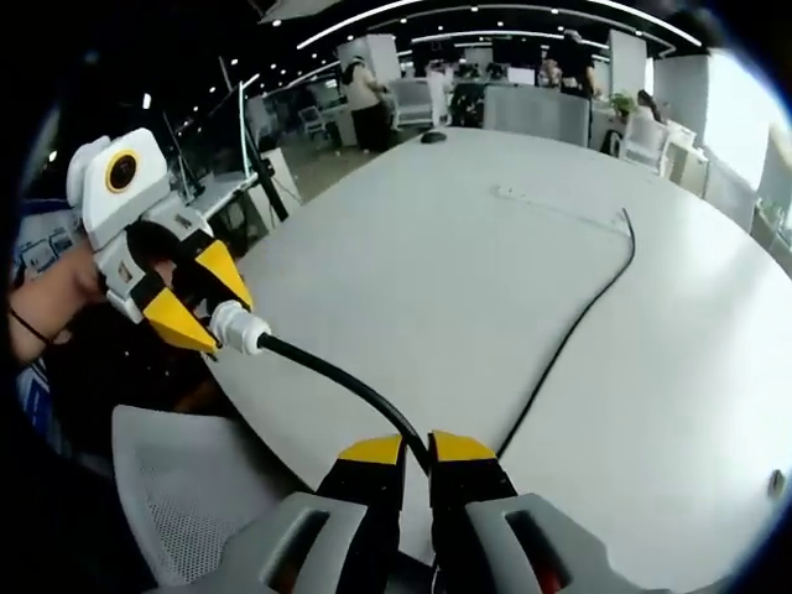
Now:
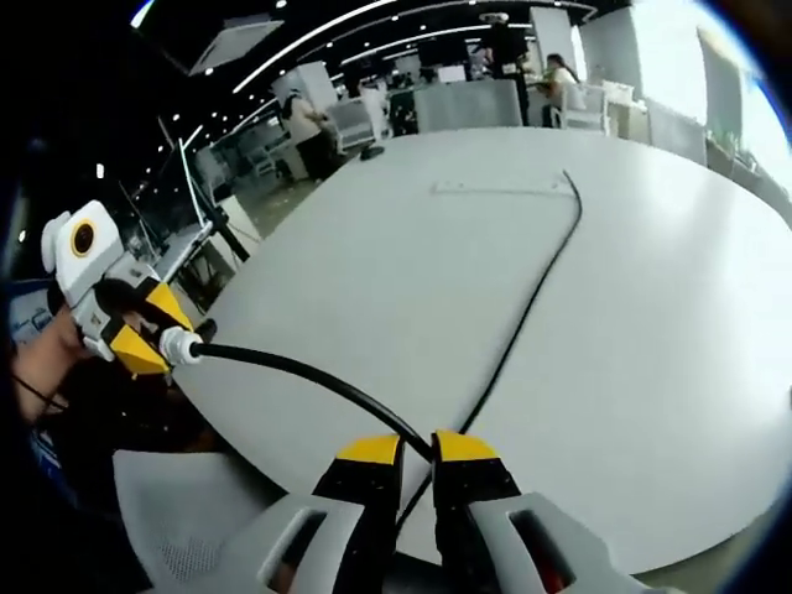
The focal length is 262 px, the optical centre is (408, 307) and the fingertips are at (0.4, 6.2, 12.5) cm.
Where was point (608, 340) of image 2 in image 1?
[629, 391]
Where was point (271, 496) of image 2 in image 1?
[277, 473]
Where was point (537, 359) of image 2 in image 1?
[566, 396]
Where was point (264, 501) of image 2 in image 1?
[268, 477]
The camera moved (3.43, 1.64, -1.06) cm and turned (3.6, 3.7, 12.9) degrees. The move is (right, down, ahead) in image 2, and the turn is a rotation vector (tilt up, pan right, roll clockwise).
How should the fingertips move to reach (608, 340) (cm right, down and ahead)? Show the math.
Same point in image 1: (629, 391)
Lens distortion: too large to triangulate
Depth ≈ 22.4 cm
Right of the camera ≈ 21.8 cm
Down from the camera ≈ 3.6 cm
From the fingertips = (right, down, depth) - fingertips = (21.8, 3.6, 22.4) - (0.4, 6.2, 12.5) = (21.4, -2.6, 9.9) cm
Would closing now pinch that exact spot? no
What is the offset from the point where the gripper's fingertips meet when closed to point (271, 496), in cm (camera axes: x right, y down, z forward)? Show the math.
Same point in image 1: (277, 473)
Lens distortion: too large to triangulate
Depth ≈ 22.3 cm
Right of the camera ≈ -16.5 cm
Down from the camera ≈ 22.9 cm
From the fingertips = (right, down, depth) - fingertips = (-16.5, 22.9, 22.3) - (0.4, 6.2, 12.5) = (-16.9, 16.7, 9.8) cm
Would closing now pinch that exact spot? no
